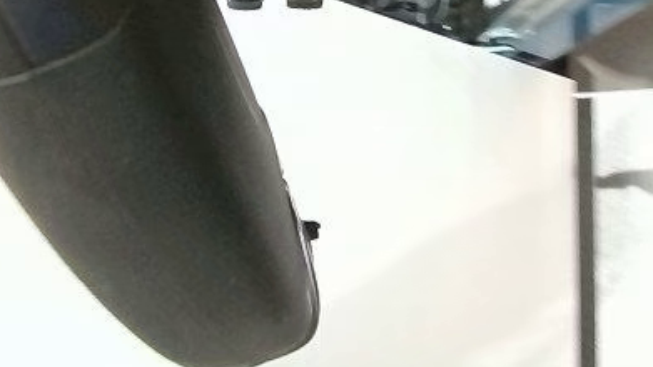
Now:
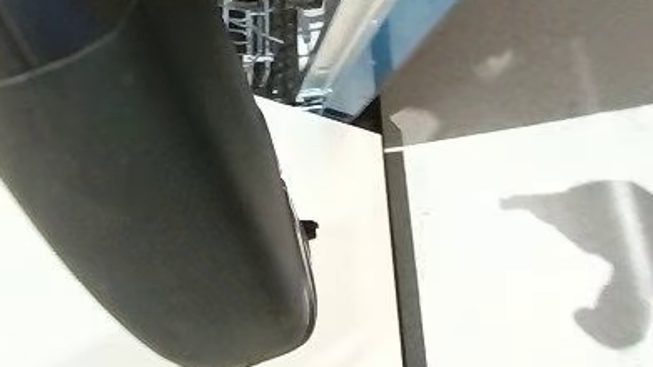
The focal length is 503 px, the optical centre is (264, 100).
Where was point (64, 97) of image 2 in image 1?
on the gripper
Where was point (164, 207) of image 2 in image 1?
on the gripper
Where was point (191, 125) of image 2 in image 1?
on the gripper
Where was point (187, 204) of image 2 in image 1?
on the gripper
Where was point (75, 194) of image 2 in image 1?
on the gripper
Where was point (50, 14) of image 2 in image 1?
on the gripper
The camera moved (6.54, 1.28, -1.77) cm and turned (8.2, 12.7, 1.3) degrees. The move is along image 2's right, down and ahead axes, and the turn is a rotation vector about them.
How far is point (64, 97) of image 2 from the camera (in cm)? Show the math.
Same point in image 1: it moves with the camera, so can't triangulate
Depth by eye ~ 5.4 cm
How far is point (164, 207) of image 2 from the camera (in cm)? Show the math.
Same point in image 1: it moves with the camera, so can't triangulate
Depth by eye ~ 6.6 cm
